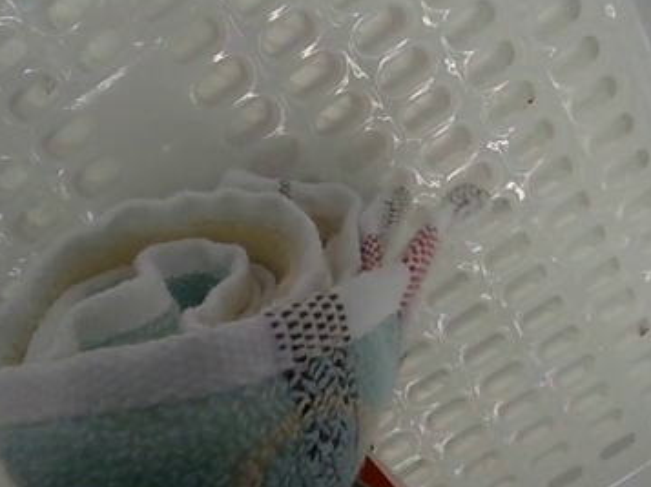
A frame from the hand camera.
Q: Determine how far the end effector tips are from the towel at (179, 385). Report lengths in mm. No need to be exact. Format: JSON
A: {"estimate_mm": 77}
